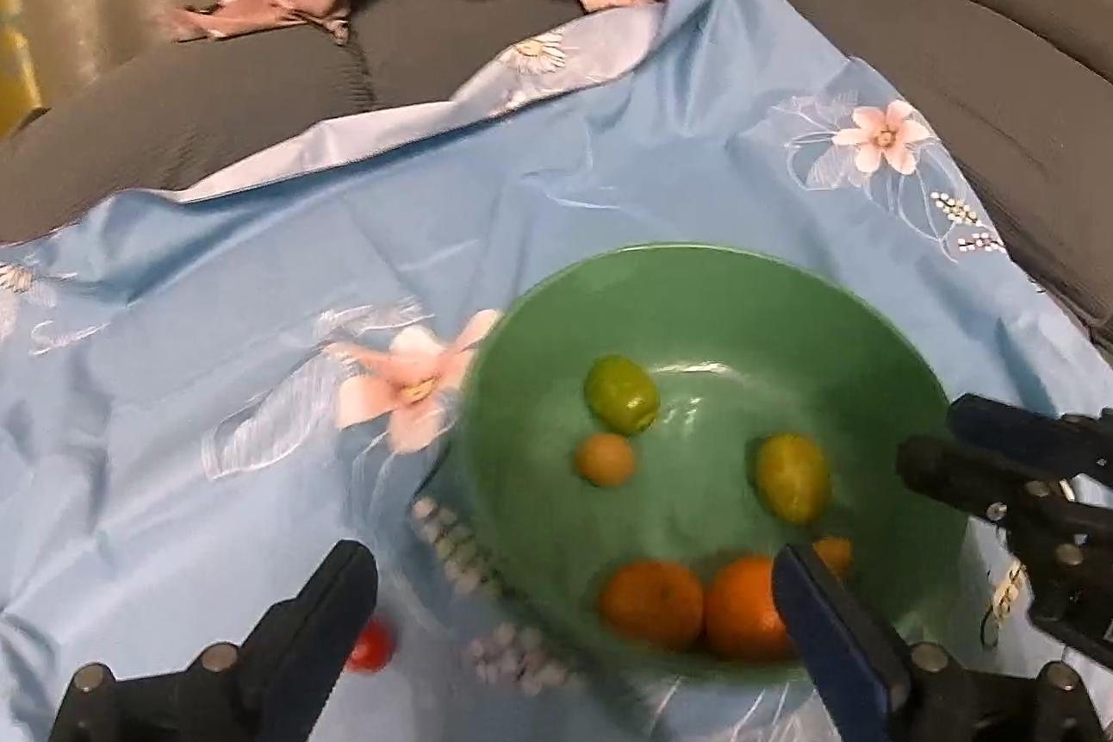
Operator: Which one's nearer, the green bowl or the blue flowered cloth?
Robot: green bowl
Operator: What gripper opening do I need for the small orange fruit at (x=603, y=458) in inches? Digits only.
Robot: 1.1
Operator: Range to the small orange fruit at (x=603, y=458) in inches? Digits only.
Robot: 9.7
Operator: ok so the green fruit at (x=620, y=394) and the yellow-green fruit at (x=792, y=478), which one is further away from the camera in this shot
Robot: green fruit
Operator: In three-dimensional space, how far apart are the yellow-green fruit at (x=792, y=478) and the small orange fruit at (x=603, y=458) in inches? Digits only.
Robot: 3.5
